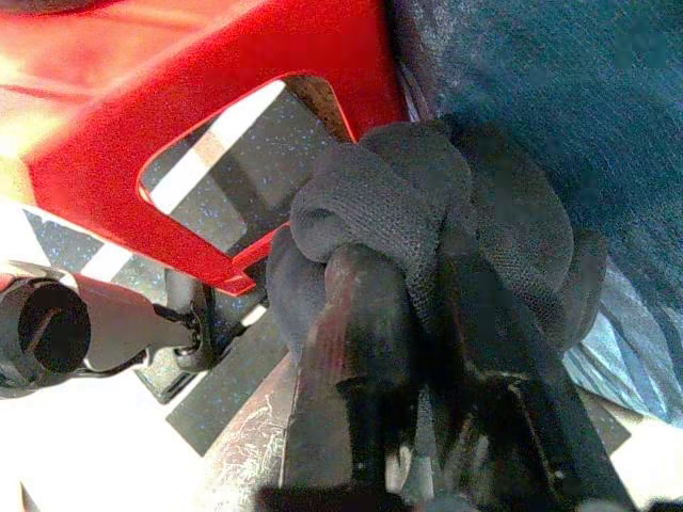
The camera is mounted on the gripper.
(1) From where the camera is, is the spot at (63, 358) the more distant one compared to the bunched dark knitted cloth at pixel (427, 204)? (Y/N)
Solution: Y
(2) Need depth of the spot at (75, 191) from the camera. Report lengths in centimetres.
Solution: 27.5
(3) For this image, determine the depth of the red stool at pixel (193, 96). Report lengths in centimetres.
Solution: 26.6
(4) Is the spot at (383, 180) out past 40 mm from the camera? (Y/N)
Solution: Y
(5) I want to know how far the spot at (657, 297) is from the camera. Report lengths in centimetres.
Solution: 20.8
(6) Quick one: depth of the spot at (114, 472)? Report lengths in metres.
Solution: 0.729
